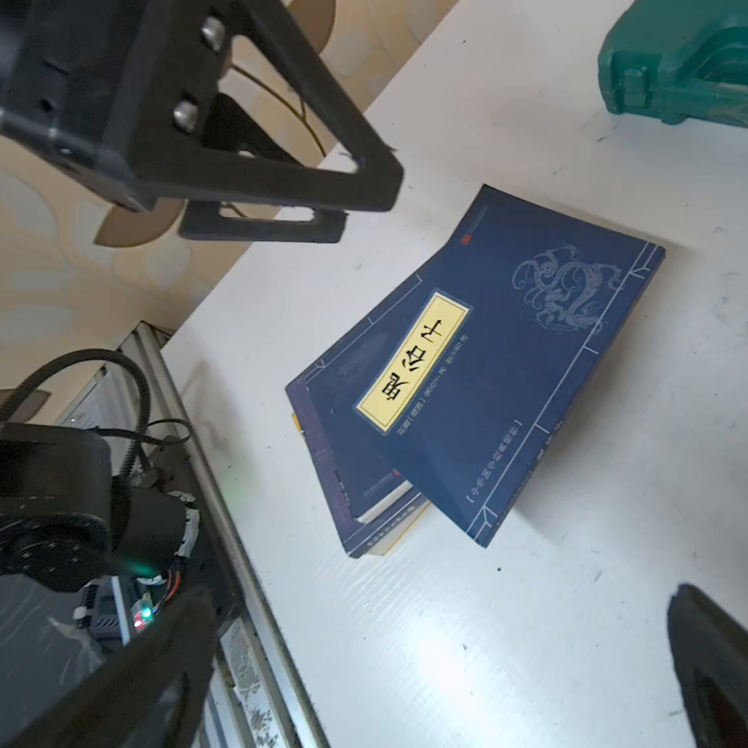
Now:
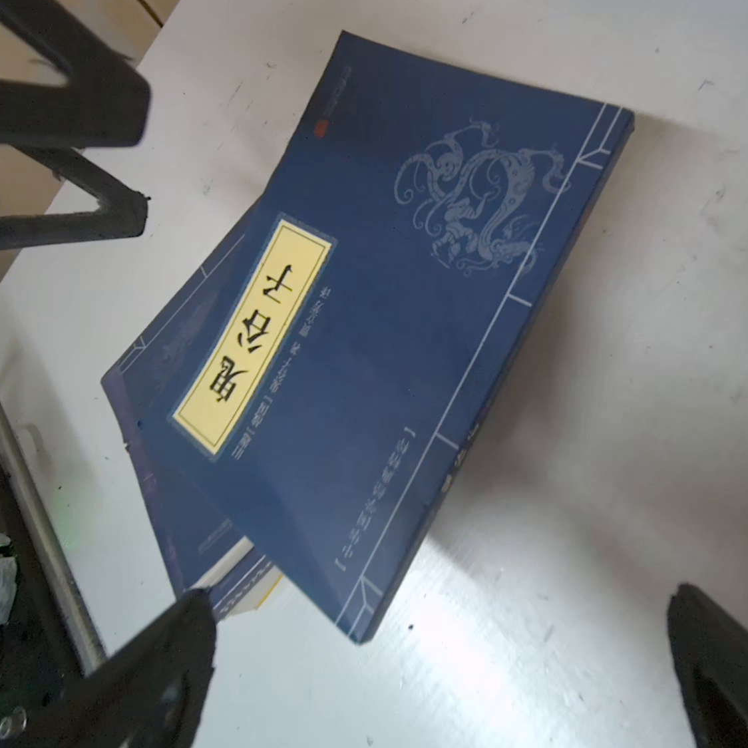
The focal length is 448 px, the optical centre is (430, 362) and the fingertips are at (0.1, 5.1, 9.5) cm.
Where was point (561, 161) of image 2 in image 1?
[620, 272]
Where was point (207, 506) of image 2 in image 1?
[379, 462]
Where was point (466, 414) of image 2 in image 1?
[554, 414]
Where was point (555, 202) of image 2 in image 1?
[615, 295]
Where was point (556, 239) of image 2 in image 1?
[615, 317]
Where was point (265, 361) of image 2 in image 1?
[421, 377]
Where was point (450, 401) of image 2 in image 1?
[545, 406]
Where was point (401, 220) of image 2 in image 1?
[516, 298]
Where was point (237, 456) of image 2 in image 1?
[401, 433]
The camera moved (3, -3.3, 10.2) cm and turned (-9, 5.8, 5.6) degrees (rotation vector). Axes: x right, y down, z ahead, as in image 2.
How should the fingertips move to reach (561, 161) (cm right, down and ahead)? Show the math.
Match in image 1: (620, 272)
Lens distortion: small
With the camera's turn undone = (620, 272) rotated by (9, -5.8, -5.6) degrees = (563, 184)
Shift in y = 184 − 161 = 23 px
Pixels from centre = 184 − 362 = -178 px
Depth = (focal length × move down − pixels from centre × move ahead) / shift = (448 × (-3.3) − (-178) × 10.2) / 23 = (-1478.4 − (-1815.6)) / 23 = 337.2 / 23 = 14.7 cm
Right of the camera ≈ 4.3 cm
Down from the camera ≈ -6.2 cm
From the fingertips = (right, down, depth) − fingertips = (4.3, -6.2, 14.7) − (0.1, 5.1, 9.5) = (4.2, -11.3, 5.2) cm
Would the fingertips close on that exact spot? no
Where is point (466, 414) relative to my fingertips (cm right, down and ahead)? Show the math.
Match in image 1: (554, 414)
Lens distortion: small
With the camera's turn undone = (554, 414) rotated by (9, -5.8, -5.6) degrees = (507, 333)
Shift in y = 333 − 414 = -81 px
Pixels from centre = 333 − 362 = -29 px
Depth = (focal length × move down − pixels from centre × move ahead) / shift = (448 × (-3.3) − (-29) × 10.2) / (-81) = (-1478.4 − (-295.8)) / (-81) = -1182.6 / (-81) = 14.6 cm
Right of the camera = (x − centre x) × depth / focal length = (466 − 430) × 14.6 / 448 = 1.2 cm
Down from the camera = (y − centre y) × depth / focal length = (414 − 362) × 14.6 / 448 = 1.7 cm
From the fingertips = (right, down, depth) − fingertips = (1.2, 1.7, 14.6) − (0.1, 5.1, 9.5) = (1.1, -3.4, 5.1) cm
Would the fingertips close on that exact spot? no
